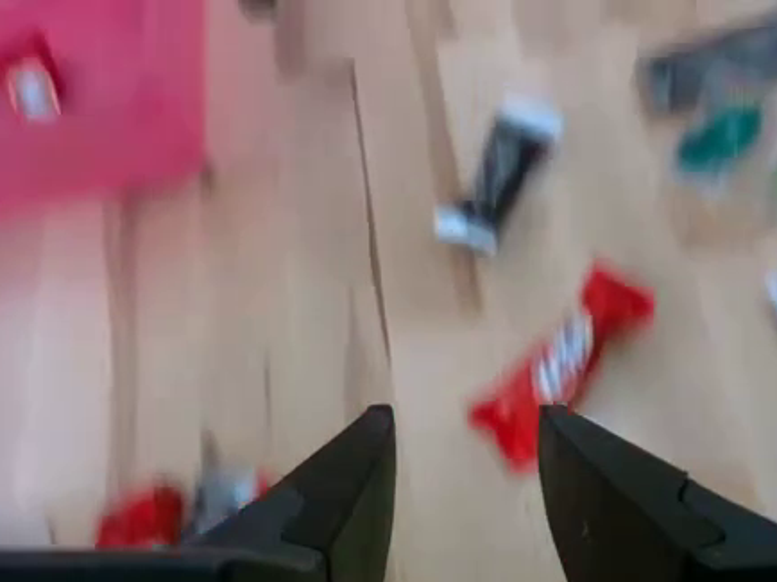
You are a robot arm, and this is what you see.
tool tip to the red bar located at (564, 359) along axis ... 10.6 centimetres
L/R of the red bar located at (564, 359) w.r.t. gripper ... right
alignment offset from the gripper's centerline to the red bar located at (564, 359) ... right by 4.6 centimetres, then down by 3.1 centimetres
